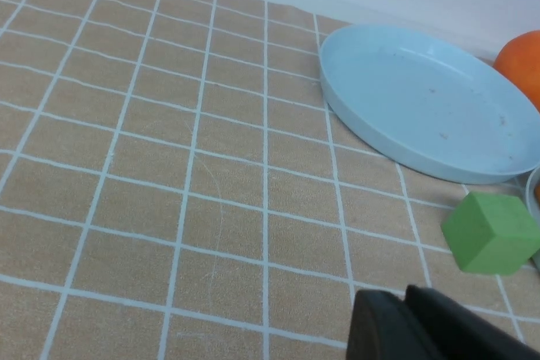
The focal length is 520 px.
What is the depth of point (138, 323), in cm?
24.0
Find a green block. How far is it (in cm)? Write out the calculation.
Location: (492, 233)
Endpoints: (465, 196), (515, 271)
Apparent size = √((515 − 465)² + (271 − 196)²) = 90 px
Actual size ≈ 5.3 cm
Distance = focal length × actual size / apparent size = 520 × 5.3 / 90 = 30.6 cm
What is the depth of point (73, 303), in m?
0.240
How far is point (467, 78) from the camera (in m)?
0.465
